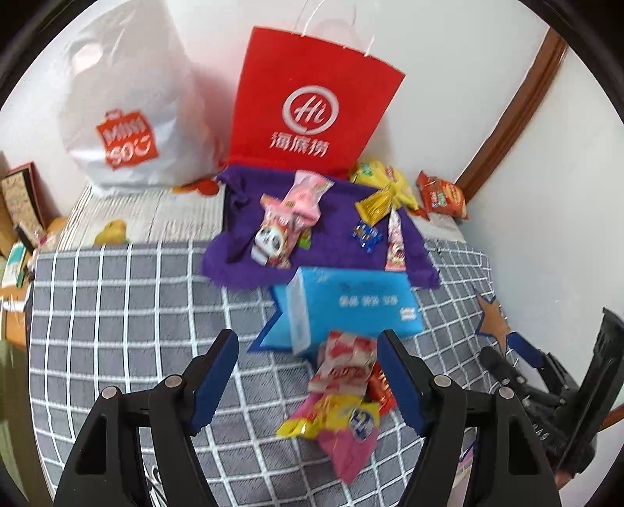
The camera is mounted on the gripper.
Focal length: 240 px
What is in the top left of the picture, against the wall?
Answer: A white plastic bag
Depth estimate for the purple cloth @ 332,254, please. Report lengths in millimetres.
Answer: 357 mm.
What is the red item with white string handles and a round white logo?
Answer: It is a red paper shopping bag.
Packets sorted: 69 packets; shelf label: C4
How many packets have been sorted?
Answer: 69 packets have been sorted.
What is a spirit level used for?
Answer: It is used to check whether a surface is level or upright.
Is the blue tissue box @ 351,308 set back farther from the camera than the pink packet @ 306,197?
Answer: No.
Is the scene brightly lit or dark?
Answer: Brightly lit
